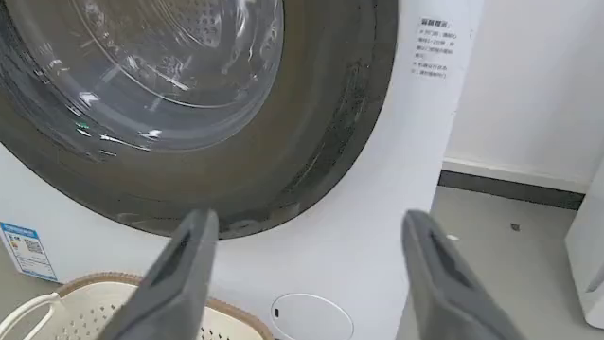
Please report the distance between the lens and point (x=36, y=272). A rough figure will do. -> 74 cm.
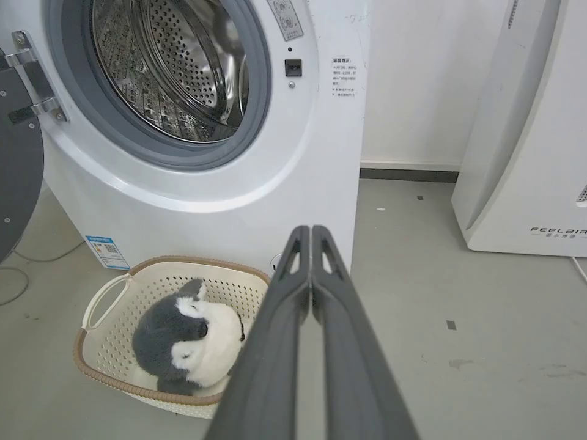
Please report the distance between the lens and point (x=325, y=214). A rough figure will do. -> 53 cm.
